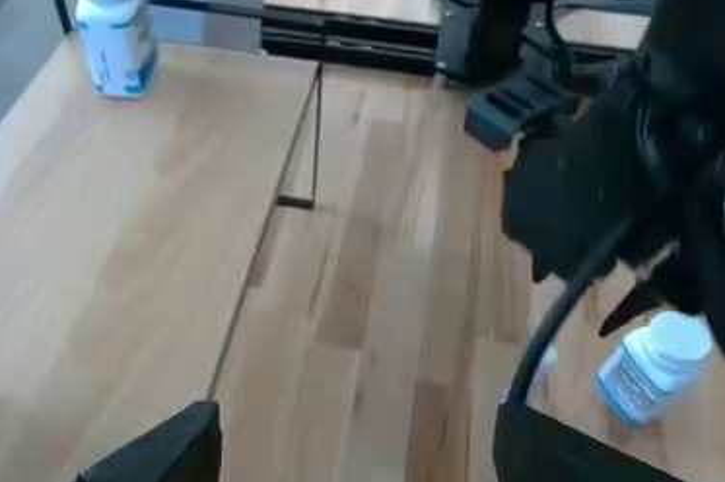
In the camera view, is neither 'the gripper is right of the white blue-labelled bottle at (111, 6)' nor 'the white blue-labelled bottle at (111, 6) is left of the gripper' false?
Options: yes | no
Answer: yes
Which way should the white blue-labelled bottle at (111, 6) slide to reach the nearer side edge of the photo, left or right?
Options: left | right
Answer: left
